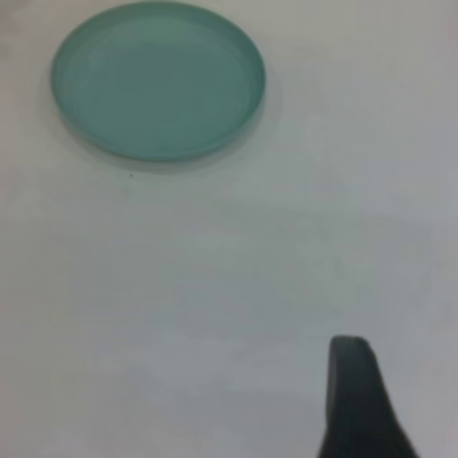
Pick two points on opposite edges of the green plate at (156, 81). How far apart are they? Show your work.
Actual size ≈ 20.7 cm
Opposite edges: (51, 81), (265, 81)
Apparent size = 265 - 51 = 214 px
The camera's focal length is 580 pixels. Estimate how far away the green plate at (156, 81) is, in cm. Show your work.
Distance from the camera = focal length * actual size / apparent size = 580 * 20.7 / 214 = 56.1 cm
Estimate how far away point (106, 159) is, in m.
0.534
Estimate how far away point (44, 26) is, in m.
0.617
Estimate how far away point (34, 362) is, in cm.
43.3
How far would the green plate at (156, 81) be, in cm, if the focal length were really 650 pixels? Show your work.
Distance from the camera = focal length * actual size / apparent size = 650 * 20.7 / 214 = 62.9 cm
